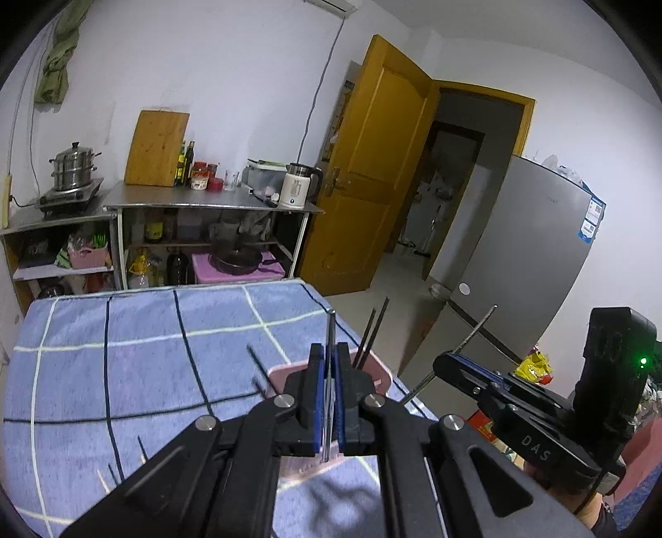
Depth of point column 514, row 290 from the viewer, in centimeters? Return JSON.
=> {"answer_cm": 86.0}
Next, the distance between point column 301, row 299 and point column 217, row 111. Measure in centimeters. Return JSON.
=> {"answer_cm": 129.5}
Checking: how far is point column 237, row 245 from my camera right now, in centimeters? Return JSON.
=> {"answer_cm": 143.4}
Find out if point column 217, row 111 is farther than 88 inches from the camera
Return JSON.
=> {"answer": false}
